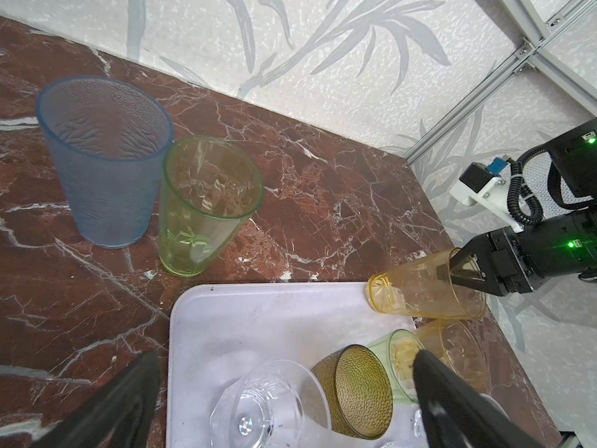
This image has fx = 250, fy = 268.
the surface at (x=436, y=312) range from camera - 13.4 inches
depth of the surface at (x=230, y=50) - 18.9 inches
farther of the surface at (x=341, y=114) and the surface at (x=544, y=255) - The surface at (x=341, y=114)
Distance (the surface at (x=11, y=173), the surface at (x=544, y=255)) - 22.0 inches
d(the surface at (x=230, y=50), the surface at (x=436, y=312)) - 21.5 inches
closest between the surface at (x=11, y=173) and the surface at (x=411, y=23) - The surface at (x=11, y=173)
